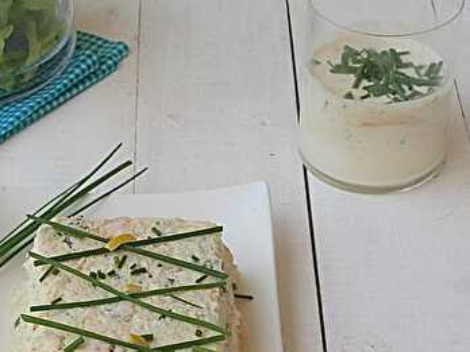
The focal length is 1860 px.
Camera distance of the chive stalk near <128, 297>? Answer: ~85.3 centimeters.
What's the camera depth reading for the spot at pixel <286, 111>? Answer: ~105.2 centimeters.
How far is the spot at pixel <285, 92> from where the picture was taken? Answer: ~106.5 centimeters.
